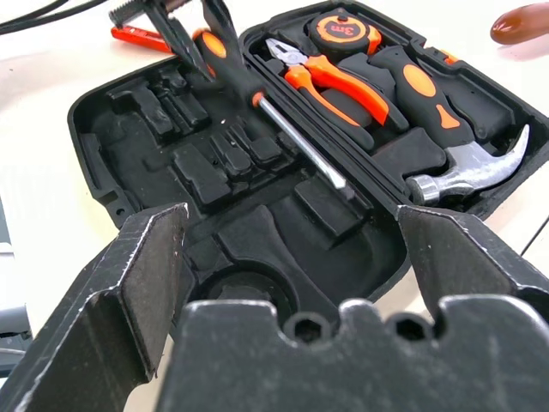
Q1. What's the camera's distance to the spot at pixel x=114, y=250? Roughly is fine.
A1. 3in

Q2. Give me the depth of the spot at pixel x=299, y=260. Roughly is fine.
A2. 8in

Q3. From this vantage point, how far off is the spot at pixel x=189, y=60? Roughly is fine.
A3. 10in

Q4. Compute the norm of the vector from the spot at pixel x=530, y=213 to the spot at pixel x=114, y=250. Roughly is fine.
A4. 10in

Q5. From the camera's point of view, is the spot at pixel x=530, y=213 or the spot at pixel x=268, y=56 farther away?
A5. The spot at pixel x=268, y=56

Q6. If I drew a straight line from the spot at pixel x=360, y=30 to the spot at pixel x=189, y=60, how long would it be? Roughly is fine.
A6. 6in

Q7. What depth would a depth sensor at the camera report for the spot at pixel x=360, y=30? Roughly is fine.
A7. 12in

